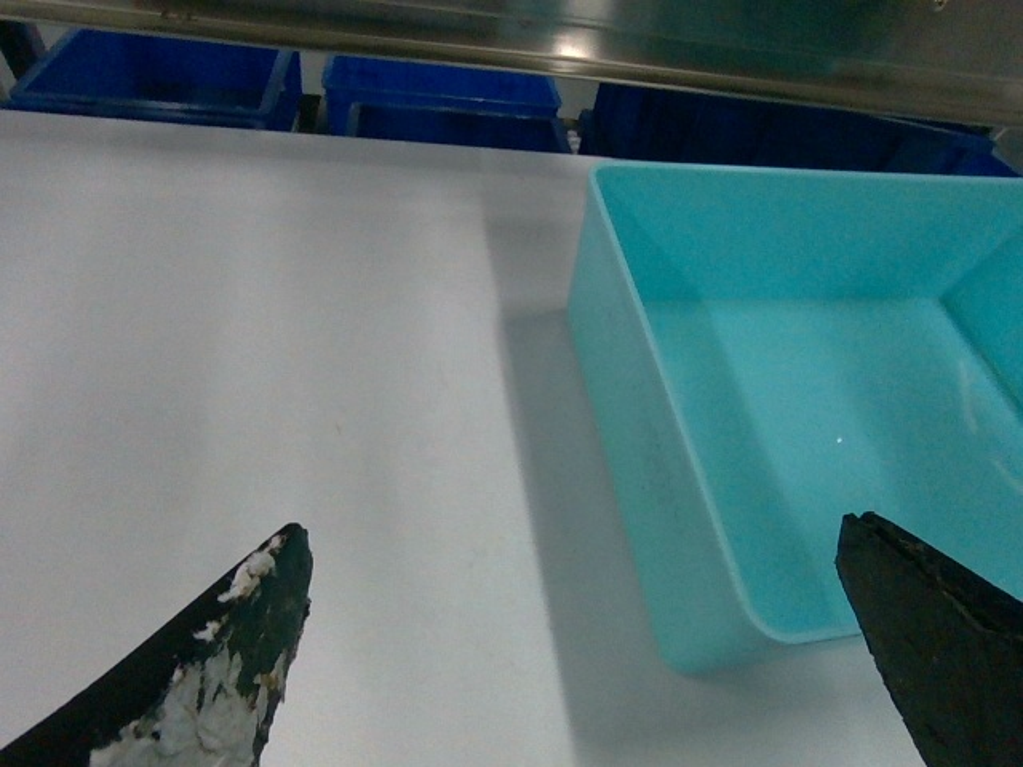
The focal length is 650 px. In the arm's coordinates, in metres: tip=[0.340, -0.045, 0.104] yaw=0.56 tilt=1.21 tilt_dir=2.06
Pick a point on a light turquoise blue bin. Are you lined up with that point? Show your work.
Light turquoise blue bin: at (796, 336)
Spot straight below the gripper: (472, 761)
Offset right in the image ≈ 0.205 m
Offset up in the image ≈ 0.248 m
Image right, in the arm's axes = (cos(yaw), sin(yaw)) = (cos(0.56), sin(0.56)) = (0.847, 0.531)
Image up, in the arm's axes = (-sin(yaw), cos(yaw)) = (-0.531, 0.847)
Move = offset right × image right + offset up × image up = 0.205 × (0.847, 0.531) + 0.248 × (-0.531, 0.847) = (0.042, 0.319) m
Target = tip + move = (0.340, -0.045) + (0.042, 0.319) = (0.382, 0.274) m
Distance to move = √(0.042² + 0.319²) = 0.322 m
Lined up (within 0.02 m)? 0.322 ≥ 0.02, so no
